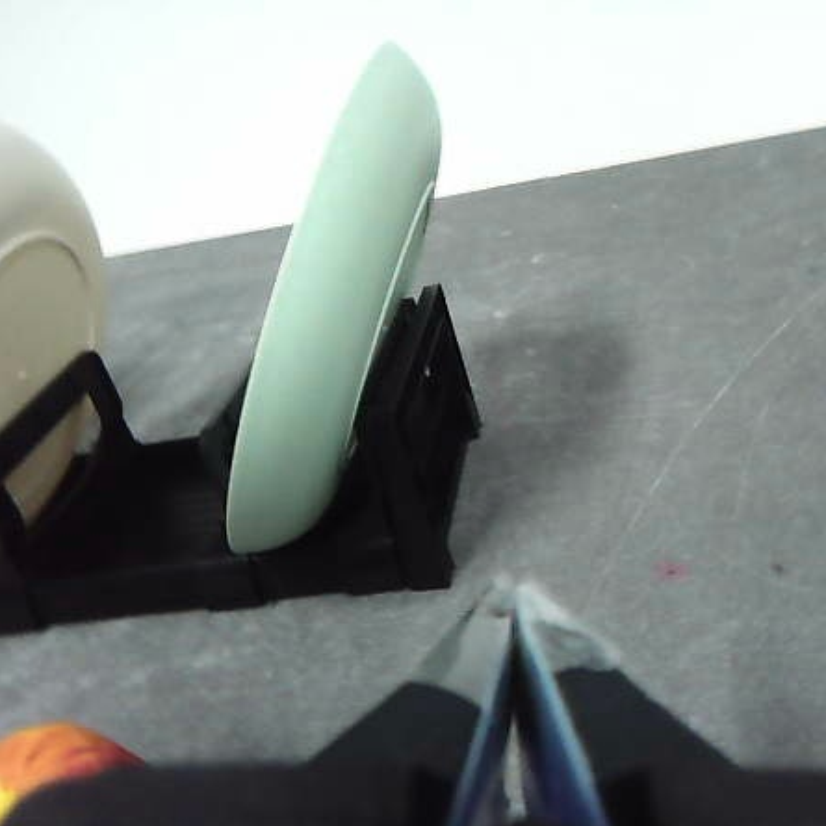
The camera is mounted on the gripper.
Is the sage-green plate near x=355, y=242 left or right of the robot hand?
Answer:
Left.
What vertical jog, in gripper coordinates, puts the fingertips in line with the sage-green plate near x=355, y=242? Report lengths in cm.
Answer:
3.9cm up.
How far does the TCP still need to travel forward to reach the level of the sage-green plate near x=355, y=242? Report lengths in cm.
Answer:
About 13.4cm.
